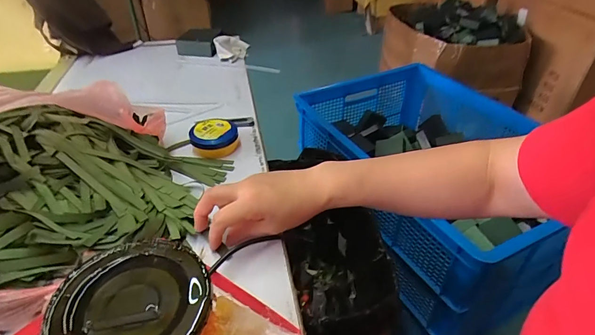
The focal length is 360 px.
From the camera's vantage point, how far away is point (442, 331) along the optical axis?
0.889 meters

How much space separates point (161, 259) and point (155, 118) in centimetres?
27.4

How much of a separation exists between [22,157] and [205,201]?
267mm

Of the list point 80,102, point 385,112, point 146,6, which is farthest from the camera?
point 146,6

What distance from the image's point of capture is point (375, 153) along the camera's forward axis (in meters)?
1.212

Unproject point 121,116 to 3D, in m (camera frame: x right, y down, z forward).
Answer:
(-0.213, -0.061, 0.438)

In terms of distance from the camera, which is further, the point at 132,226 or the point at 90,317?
the point at 132,226

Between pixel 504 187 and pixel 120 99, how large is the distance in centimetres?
44.9

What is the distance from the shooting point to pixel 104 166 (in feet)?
1.552

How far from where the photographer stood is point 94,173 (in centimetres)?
46.7

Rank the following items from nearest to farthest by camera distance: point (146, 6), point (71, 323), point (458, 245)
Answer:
1. point (71, 323)
2. point (458, 245)
3. point (146, 6)

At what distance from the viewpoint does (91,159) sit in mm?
477

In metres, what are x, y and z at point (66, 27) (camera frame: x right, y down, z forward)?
(-0.497, -0.302, 0.778)

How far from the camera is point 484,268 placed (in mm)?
698

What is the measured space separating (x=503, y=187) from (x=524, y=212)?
0.039 m

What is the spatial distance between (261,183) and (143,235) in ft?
0.469

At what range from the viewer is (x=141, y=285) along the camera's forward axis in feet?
0.948

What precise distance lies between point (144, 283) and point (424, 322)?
0.829 m

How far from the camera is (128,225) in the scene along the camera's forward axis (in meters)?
0.429

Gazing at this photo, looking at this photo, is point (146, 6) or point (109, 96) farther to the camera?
point (146, 6)

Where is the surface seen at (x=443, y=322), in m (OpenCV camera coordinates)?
(0.359, 0.381, 0.888)

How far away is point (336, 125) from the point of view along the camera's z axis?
134.6 cm
